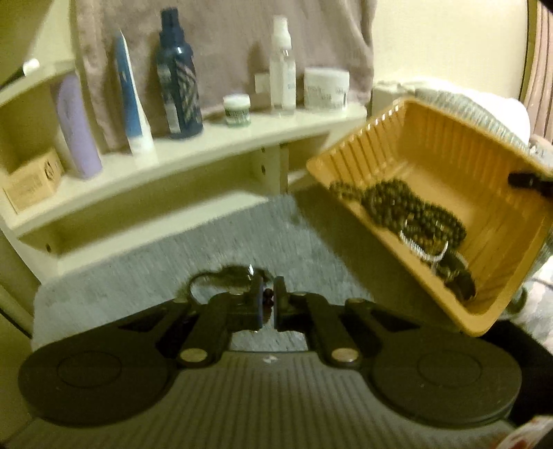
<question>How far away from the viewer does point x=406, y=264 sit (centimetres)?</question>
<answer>Depth: 19 cm.</answer>
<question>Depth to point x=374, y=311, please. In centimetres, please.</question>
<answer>8 cm from the camera.</answer>
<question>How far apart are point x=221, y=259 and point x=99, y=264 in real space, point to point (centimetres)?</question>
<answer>The distance is about 15 cm.</answer>
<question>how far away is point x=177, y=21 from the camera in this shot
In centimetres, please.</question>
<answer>19 cm or so.</answer>
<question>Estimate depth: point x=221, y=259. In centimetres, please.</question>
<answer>Roughly 26 cm from the viewpoint.</answer>
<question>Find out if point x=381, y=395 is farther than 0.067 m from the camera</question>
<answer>No</answer>
